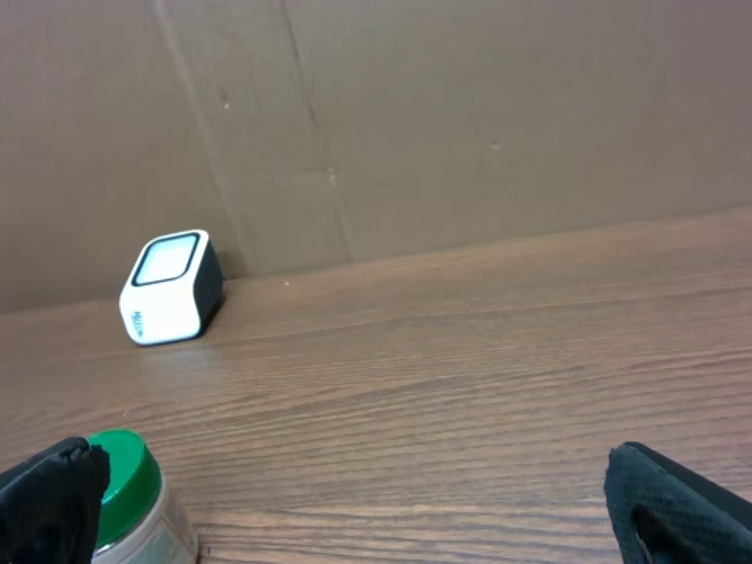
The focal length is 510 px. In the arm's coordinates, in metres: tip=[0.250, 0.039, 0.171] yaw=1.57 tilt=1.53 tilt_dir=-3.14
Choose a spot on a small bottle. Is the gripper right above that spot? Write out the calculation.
Small bottle: at (144, 530)
Spot straight below the gripper: below the image
Offset right in the image ~ -0.144 m
Offset up in the image ~ 0.102 m
Image right, in the arm's axes = (cos(yaw), sin(yaw)) = (cos(1.57), sin(1.57)) = (0.001, 1.000)
Image up, in the arm's axes = (-sin(yaw), cos(yaw)) = (-1.000, 0.001)
Move = offset right * image right + offset up * image up = -0.144 * (0.001, 1.000) + 0.102 * (-1.000, 0.001) = (-0.102, -0.144) m
Goal = tip + move = (0.250, 0.039) + (-0.102, -0.144) = (0.148, -0.105) m
Length of the move = sqrt((-0.102)**2 + (-0.144)**2) = 0.176 m
Lined up (within 0.02 m)? 0.176 >= 0.02, so no
